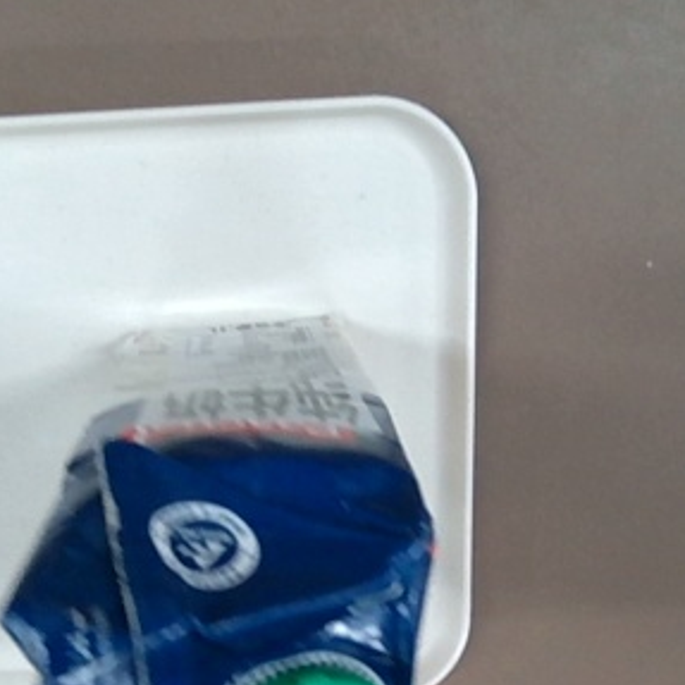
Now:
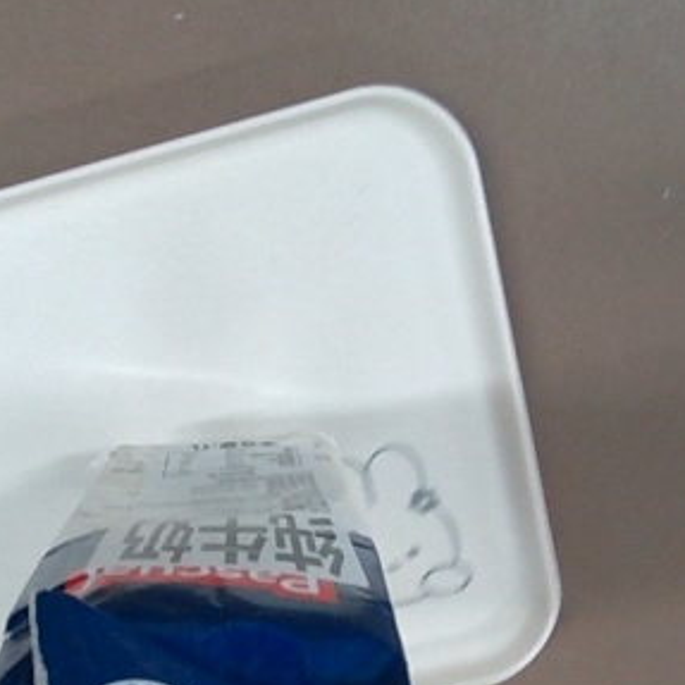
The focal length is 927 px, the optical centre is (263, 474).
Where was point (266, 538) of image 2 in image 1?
moved
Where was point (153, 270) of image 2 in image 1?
[137, 232]
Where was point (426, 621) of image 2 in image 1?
hidden
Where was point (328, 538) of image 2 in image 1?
moved
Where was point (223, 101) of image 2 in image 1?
[240, 77]
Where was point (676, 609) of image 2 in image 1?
[575, 662]
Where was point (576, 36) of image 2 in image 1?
[596, 92]
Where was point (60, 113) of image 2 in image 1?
[73, 52]
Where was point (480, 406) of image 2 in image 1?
[432, 433]
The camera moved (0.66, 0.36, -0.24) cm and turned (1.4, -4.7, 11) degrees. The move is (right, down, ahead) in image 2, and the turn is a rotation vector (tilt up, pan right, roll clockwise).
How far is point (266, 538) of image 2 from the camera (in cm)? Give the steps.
Match in image 1: it moved, so can't triangulate
Estimated depth ≈ 18.2 cm
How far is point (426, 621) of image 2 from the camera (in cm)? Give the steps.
Match in image 1: hidden, so can't triangulate
Estimated depth ≈ 35.3 cm
